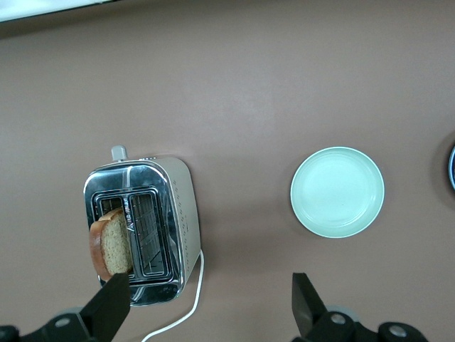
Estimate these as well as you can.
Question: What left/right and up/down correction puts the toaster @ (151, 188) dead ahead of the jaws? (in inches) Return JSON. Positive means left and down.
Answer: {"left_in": 4.6, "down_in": -0.5}

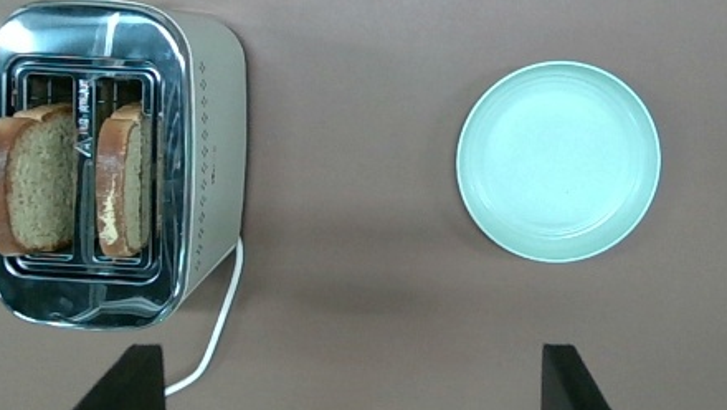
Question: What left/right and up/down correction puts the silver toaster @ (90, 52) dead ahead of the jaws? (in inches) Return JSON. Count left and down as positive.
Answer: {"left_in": 8.4, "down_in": -3.1}

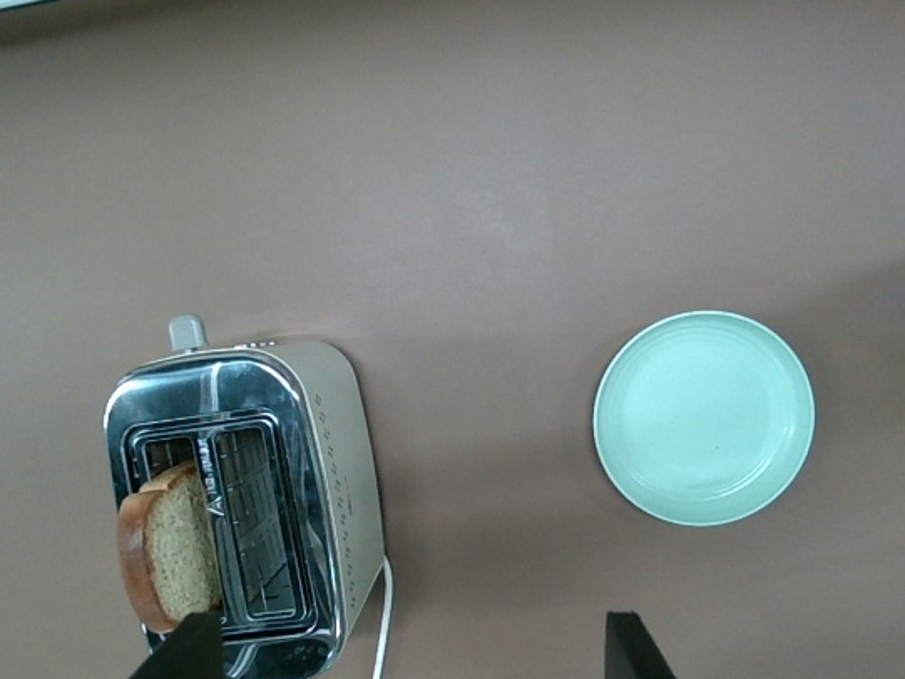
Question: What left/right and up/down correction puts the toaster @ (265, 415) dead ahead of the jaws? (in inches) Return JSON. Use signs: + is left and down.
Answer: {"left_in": 4.9, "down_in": -0.5}

